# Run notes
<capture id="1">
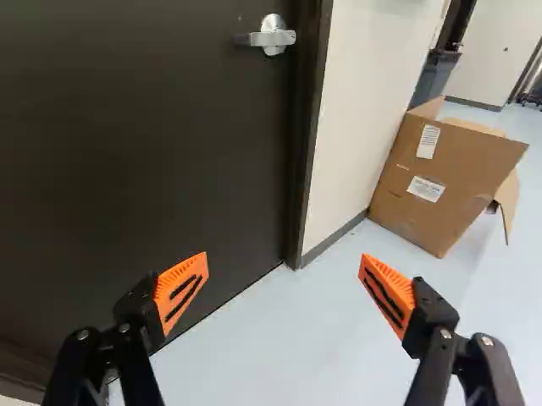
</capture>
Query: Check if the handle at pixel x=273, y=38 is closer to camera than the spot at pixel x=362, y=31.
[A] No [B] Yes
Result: [B]
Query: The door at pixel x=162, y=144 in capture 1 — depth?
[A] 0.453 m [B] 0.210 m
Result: [A]
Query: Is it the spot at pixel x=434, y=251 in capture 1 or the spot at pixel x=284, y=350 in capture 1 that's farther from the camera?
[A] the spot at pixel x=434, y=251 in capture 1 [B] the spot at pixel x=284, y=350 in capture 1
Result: [A]
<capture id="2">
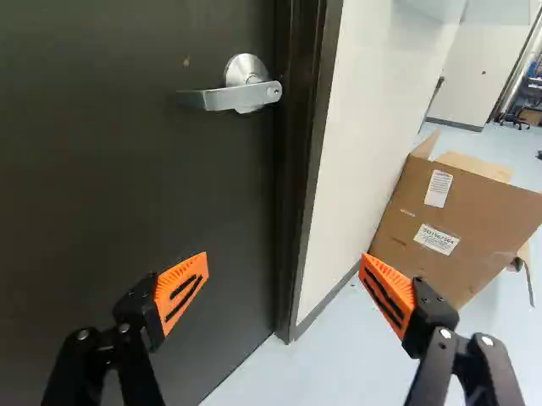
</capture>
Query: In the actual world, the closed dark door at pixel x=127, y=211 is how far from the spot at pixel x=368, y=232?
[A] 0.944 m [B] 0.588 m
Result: [A]
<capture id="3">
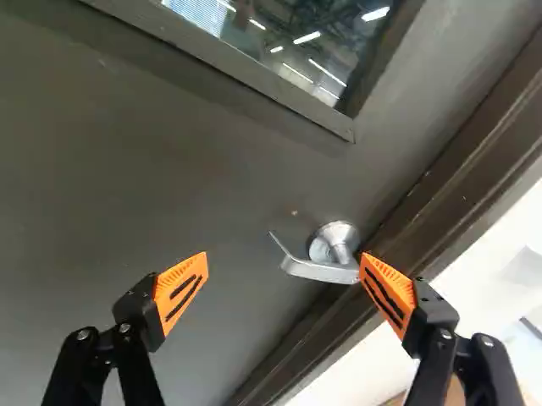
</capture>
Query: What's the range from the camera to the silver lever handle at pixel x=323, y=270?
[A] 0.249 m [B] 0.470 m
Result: [A]
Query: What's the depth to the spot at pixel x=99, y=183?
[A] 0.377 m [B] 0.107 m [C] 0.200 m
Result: [C]
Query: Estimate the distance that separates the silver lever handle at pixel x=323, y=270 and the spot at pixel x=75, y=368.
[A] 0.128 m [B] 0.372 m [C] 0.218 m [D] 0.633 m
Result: [C]
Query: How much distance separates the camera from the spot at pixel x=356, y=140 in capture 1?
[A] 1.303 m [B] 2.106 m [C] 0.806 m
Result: [C]
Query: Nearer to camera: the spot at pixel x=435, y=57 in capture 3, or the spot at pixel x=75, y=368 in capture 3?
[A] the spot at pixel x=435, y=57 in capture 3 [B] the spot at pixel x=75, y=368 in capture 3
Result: [B]
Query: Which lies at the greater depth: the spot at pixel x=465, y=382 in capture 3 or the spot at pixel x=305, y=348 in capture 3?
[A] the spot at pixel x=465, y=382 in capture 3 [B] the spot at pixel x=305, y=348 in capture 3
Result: [B]
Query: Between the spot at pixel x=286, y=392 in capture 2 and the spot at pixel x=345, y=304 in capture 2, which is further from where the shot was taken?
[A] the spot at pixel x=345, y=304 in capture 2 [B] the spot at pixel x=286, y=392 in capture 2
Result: [A]
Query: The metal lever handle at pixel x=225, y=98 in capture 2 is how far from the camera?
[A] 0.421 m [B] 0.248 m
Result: [B]
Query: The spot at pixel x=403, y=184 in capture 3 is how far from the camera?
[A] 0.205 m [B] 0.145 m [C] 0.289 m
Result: [C]
